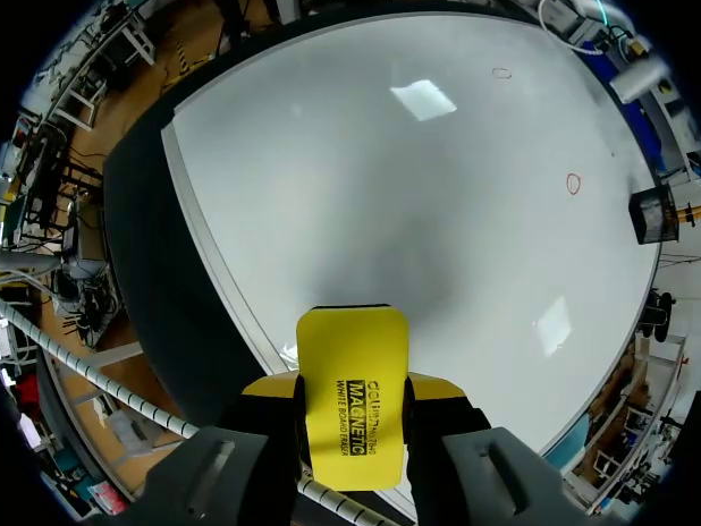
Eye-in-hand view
depth to the spot at (354, 259):
16.4 cm
the spot at (374, 380) or the spot at (385, 178) in front:
the spot at (374, 380)
the spot at (417, 120) depth from viewpoint:
17.2 cm
